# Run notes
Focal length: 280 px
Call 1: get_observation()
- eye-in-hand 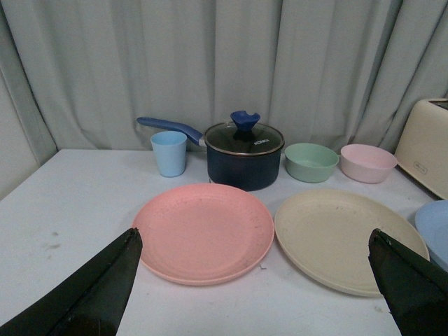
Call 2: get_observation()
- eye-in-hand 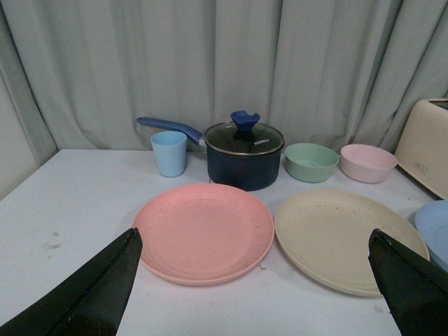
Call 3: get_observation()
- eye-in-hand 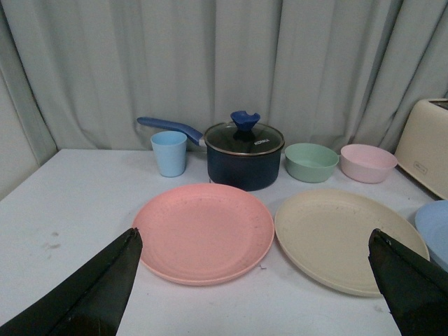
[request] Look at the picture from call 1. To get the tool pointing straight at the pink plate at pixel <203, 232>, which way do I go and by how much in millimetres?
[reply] Left: 42mm; down: 247mm
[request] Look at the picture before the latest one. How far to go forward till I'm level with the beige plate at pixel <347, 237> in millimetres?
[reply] 261mm
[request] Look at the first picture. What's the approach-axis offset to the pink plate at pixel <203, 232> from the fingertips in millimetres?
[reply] 273mm
